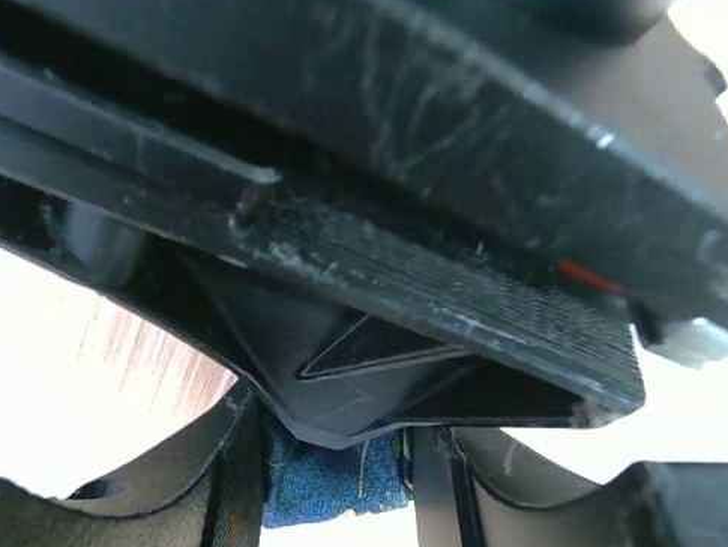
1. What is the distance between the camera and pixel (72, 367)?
I'd estimate 14.9cm.
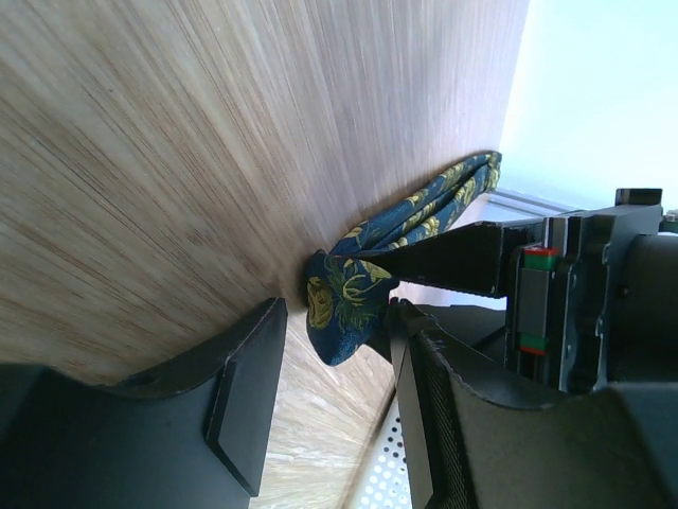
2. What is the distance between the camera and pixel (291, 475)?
I'd estimate 23.9cm.
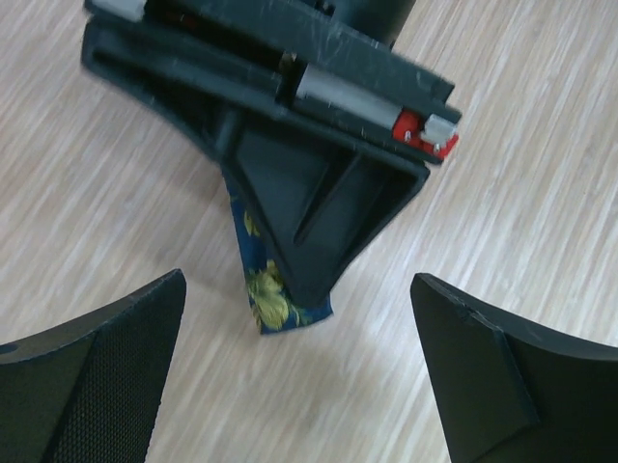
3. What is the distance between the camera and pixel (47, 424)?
I'd estimate 6.9cm.
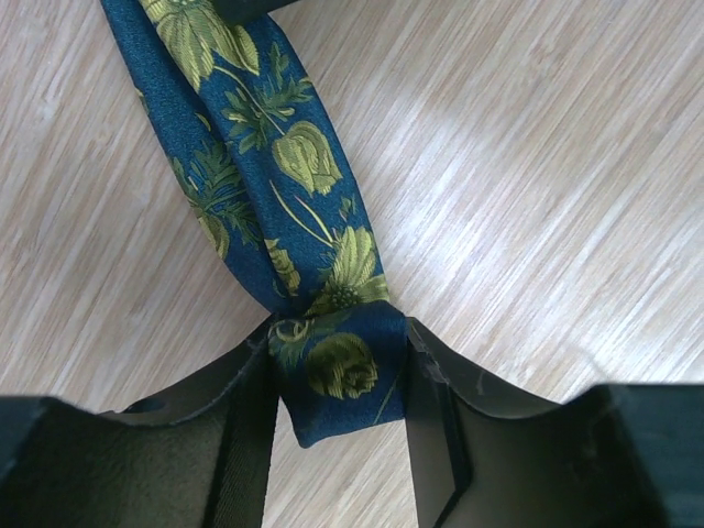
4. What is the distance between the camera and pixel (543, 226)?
I'd estimate 15.3cm.
